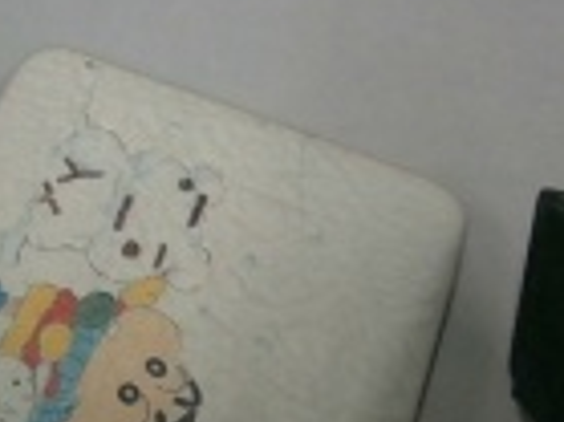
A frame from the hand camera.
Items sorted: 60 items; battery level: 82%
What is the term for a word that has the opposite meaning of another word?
A word with the opposite meaning of another is called an antonym.

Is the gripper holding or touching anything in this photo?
No contact between a gripper and any object can be seen in this photo.

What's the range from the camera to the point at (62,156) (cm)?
~11.3 centimetres

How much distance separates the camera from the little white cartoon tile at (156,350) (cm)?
~10.7 centimetres

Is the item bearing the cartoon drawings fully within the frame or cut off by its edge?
Cut off by the edge

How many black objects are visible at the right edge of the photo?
One

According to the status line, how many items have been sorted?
60 items

